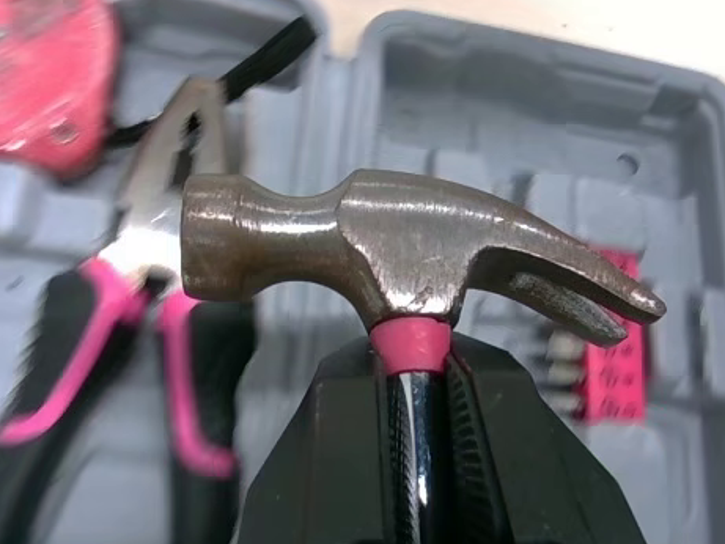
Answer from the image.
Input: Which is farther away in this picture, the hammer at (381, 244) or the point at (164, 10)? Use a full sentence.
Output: Of the hammer at (381, 244) and the point at (164, 10), the one sitting further away is the point at (164, 10).
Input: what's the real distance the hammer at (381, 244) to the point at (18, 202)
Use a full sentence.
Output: The distance from the hammer at (381, 244) to the point at (18, 202) is 112 mm.
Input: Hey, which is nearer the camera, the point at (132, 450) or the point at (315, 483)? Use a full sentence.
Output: In this photo, of the point at (132, 450) and the point at (315, 483), the one closer to the camera is the point at (315, 483).
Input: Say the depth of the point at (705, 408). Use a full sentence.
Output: The distance from the camera to the point at (705, 408) is 156 mm.
